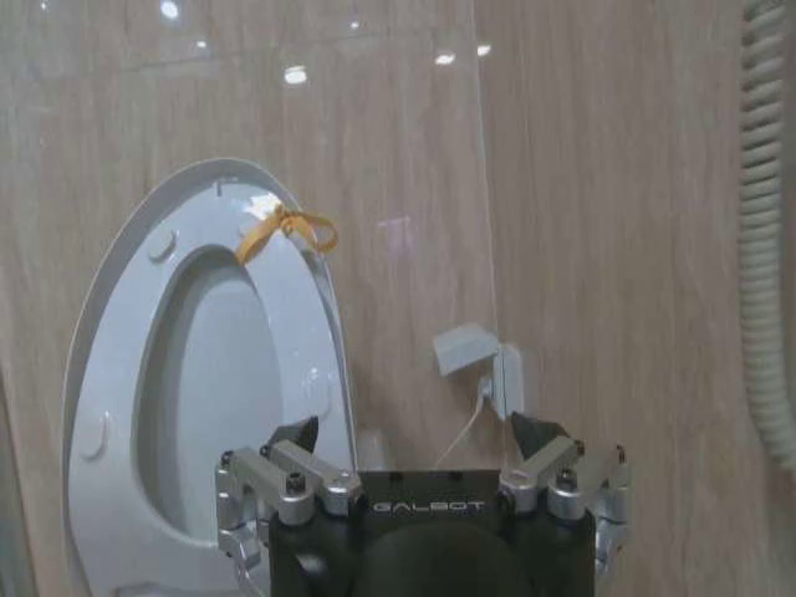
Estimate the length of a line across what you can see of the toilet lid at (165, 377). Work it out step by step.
Actual size ≈ 38.3 cm
Edge pixels: (65, 380), (345, 373)
Size in the image = √((345 - 65)² + (380 - 373)²) = 280 px
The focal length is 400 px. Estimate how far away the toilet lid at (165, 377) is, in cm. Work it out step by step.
Depth = focal length × actual size / size in the image = 400 × 38.3 / 280 = 54.7 cm
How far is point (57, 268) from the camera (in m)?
0.82
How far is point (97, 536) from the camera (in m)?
0.52
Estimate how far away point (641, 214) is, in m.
0.36
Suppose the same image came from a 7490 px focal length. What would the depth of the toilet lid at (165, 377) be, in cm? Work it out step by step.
Depth = focal length × actual size / size in the image = 7490 × 38.3 / 280 = 1024.5 cm
